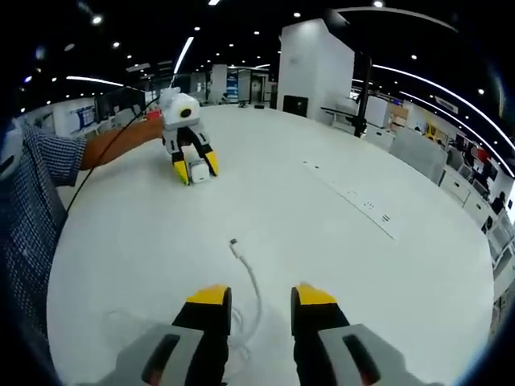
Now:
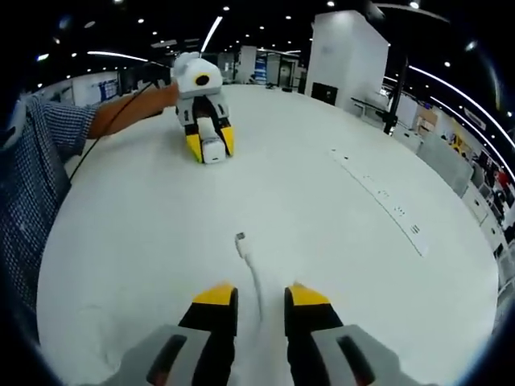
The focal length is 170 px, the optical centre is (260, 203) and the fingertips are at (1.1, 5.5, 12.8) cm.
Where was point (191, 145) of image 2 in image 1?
[178, 170]
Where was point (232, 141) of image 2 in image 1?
[215, 163]
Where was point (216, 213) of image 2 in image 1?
[209, 225]
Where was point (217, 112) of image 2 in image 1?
[200, 140]
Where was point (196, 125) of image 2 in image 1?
[181, 152]
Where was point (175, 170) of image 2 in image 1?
[164, 192]
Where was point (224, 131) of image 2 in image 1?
[208, 155]
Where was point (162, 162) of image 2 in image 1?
[152, 185]
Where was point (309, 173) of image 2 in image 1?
[286, 185]
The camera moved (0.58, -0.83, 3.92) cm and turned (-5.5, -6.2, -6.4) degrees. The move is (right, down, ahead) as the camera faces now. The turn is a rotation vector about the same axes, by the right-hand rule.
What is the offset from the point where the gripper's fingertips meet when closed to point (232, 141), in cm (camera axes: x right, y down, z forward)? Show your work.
Same point in image 1: (215, 163)
Lens distortion: small
Without the rotation = (215, 163) rotated by (5.5, 6.2, 6.4) degrees = (239, 143)
Parallax in x = 239 − 232 = 7 px, too small to triangulate
Estimated depth ≈ 26.9 cm
Right of the camera ≈ -4.8 cm
Down from the camera ≈ -10.5 cm
Offset = (right, down, depth) − fingertips = (-4.8, -10.5, 26.9) − (1.1, 5.5, 12.8) = (-5.9, -16.0, 14.1) cm
Would the fingertips close on that exact spot? no
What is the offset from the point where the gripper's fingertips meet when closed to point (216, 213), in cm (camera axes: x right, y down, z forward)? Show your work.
Same point in image 1: (209, 225)
Lens distortion: small
Without the rotation = (209, 225) rotated by (5.5, 6.2, 6.4) degrees = (228, 204)
Parallax in x = 228 − 216 = 12 px
Pixels from centre = 228 − 260 = -32 px
Depth = (focal length × move right − pixels from centre × move ahead) / parallax = (170 × 0.58 − (-32) × 3.92) / 12 = (98.6 − (-125.44)) / 12 = 224.04 / 12 = 18.7 cm
Right of the camera ≈ -5.0 cm
Down from the camera ≈ 1.1 cm
Offset = (right, down, depth) − fingertips = (-5.0, 1.1, 18.7) − (1.1, 5.5, 12.8) = (-6.1, -4.4, 5.9) cm
Would the fingertips close on that exact spot? no
